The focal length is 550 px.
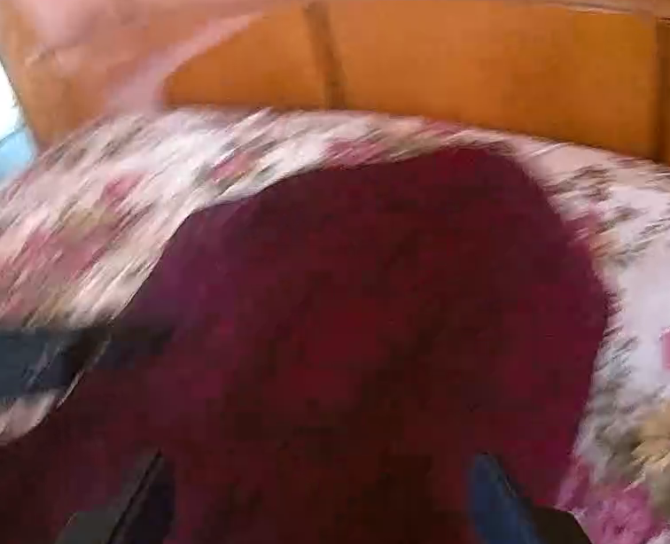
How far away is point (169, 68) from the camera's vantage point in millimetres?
810

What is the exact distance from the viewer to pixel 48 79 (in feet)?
3.391

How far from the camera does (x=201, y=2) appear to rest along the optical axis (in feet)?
2.222

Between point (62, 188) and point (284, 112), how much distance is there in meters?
0.285

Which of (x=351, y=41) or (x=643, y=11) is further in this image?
(x=351, y=41)

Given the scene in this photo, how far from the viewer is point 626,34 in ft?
1.315

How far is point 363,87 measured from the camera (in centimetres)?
63.1

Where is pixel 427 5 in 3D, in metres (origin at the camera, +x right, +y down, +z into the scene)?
(0.096, -0.275, 0.508)

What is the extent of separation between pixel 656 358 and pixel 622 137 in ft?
0.978

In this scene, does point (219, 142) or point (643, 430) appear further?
point (219, 142)

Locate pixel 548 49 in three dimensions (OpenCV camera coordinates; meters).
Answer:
(0.201, -0.215, 0.459)

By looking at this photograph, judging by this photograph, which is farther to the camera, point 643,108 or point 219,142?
point 219,142

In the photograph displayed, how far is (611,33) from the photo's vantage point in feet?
1.341

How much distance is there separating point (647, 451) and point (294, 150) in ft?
1.293

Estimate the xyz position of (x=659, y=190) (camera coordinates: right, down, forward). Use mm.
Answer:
(235, -64, 343)

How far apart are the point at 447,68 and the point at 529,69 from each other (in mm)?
92

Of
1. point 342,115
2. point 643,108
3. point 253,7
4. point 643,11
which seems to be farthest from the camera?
point 253,7

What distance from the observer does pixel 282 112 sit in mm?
574

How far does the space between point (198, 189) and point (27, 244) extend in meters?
0.205

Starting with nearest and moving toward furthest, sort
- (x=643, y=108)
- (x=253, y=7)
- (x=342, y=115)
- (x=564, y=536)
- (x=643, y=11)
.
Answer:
(x=564, y=536) < (x=643, y=11) < (x=643, y=108) < (x=342, y=115) < (x=253, y=7)

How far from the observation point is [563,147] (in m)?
0.416

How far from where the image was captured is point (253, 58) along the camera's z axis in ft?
2.298

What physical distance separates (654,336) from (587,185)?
5.67 inches
